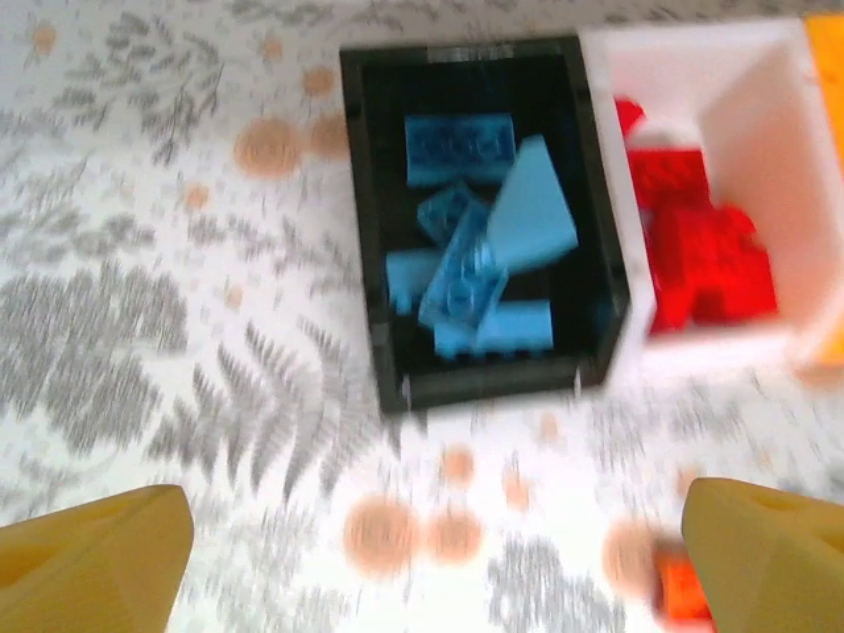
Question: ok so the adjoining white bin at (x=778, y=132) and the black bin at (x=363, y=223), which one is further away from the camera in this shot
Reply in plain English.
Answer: Measured from the camera, the farther of the adjoining white bin at (x=778, y=132) and the black bin at (x=363, y=223) is the adjoining white bin.

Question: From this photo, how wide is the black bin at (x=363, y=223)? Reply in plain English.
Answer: For the black bin at (x=363, y=223), the width is 130 millimeters.

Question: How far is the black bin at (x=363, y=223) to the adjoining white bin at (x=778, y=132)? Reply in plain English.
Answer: The straight-line distance between the black bin at (x=363, y=223) and the adjoining white bin at (x=778, y=132) is 230 millimeters.

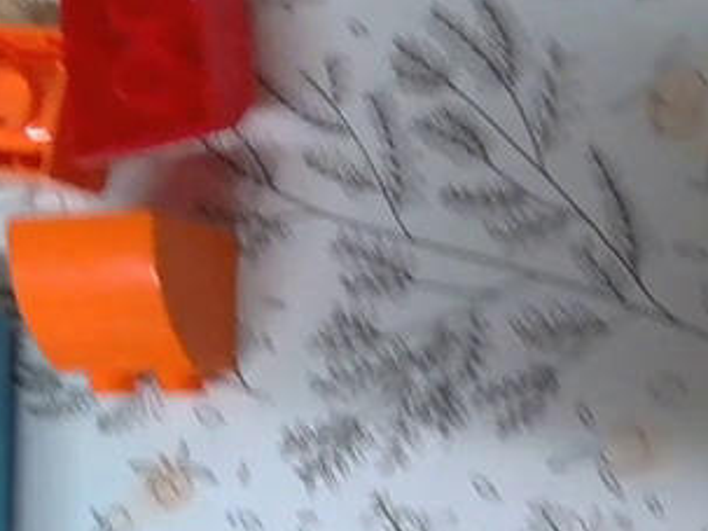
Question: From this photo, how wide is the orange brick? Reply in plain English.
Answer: For the orange brick, the width is 41 millimeters.

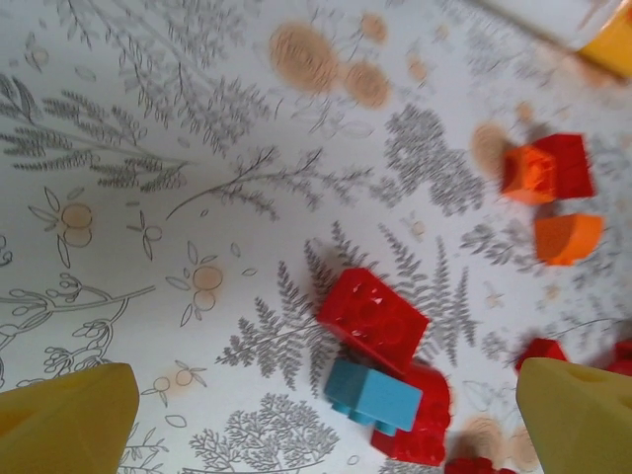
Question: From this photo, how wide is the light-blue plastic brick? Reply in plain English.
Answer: For the light-blue plastic brick, the width is 25 millimeters.

